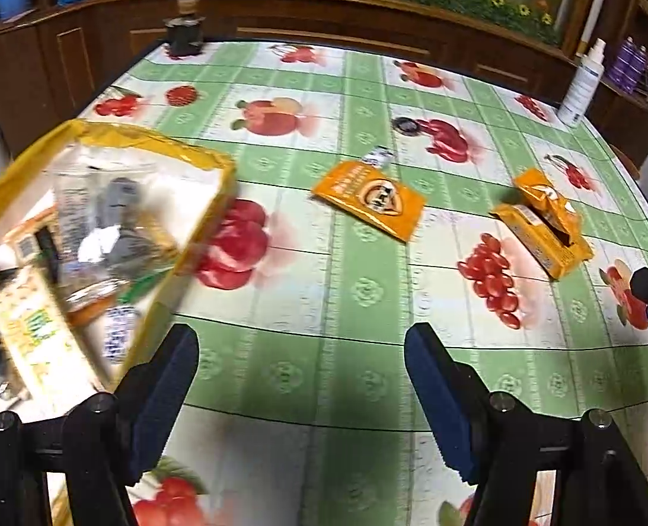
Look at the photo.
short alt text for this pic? Robot gripper over snack packets on a fruit-print tablecloth
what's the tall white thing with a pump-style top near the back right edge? a white bottle
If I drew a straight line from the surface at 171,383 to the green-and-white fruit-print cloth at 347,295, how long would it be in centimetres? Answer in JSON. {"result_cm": 17.5}
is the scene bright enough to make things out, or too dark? bright enough, evenly lit
